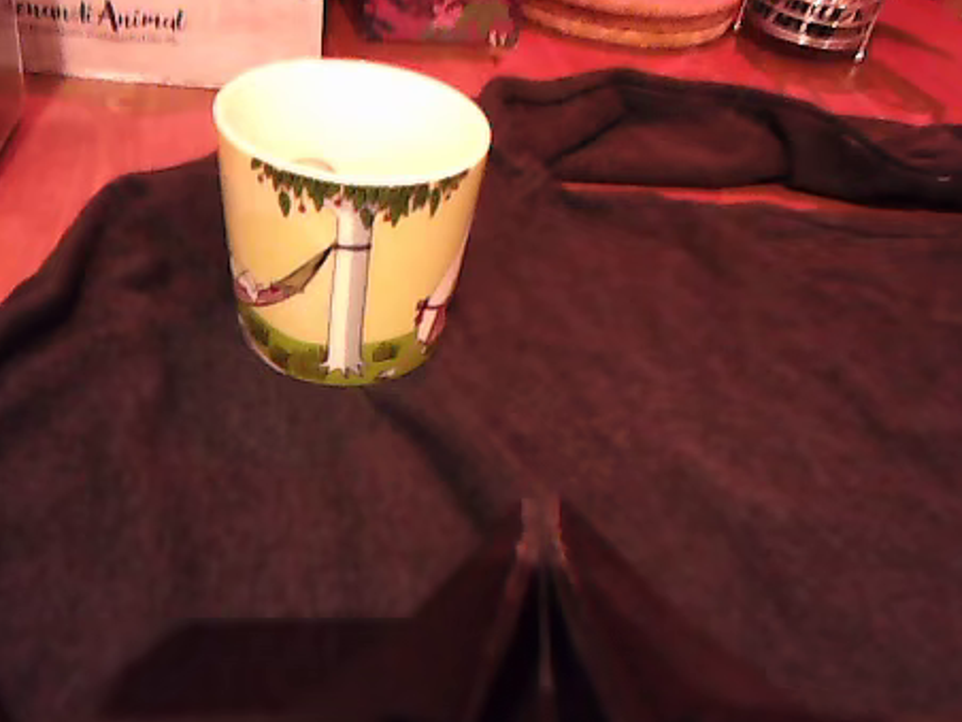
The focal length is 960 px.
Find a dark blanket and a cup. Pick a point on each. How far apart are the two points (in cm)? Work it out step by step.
Dark blanket: pixel (873, 437), depth: about 33.1 cm
Cup: pixel (350, 156), depth: about 33.2 cm
Difference across the image: about 20.4 cm
Depth difference = 33.2 - 33.1 = 0.1 cm
Total distance = sqrt(difference across the image^2 + depth difference^2) = sqrt(20.4^2 + 0.1^2) = 20.4 cm
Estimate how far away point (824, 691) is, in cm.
24.8
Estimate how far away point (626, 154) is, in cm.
46.3
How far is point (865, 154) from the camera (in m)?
0.46
